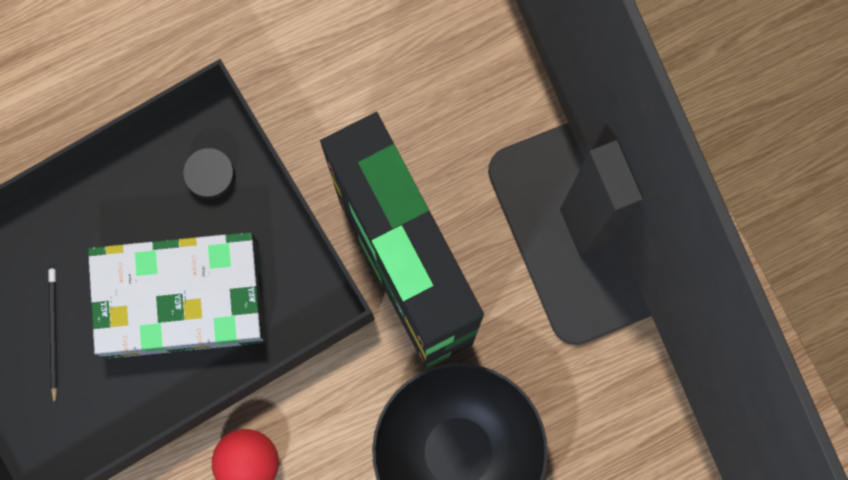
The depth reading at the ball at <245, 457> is 1.36 metres.
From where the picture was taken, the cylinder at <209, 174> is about 1.44 metres away.
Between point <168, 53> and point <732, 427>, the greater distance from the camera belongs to point <168, 53>.
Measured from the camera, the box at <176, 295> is 1.39 metres away.
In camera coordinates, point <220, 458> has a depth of 1.37 metres.
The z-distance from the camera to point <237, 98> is 1.48 metres.
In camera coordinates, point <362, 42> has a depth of 1.50 metres.
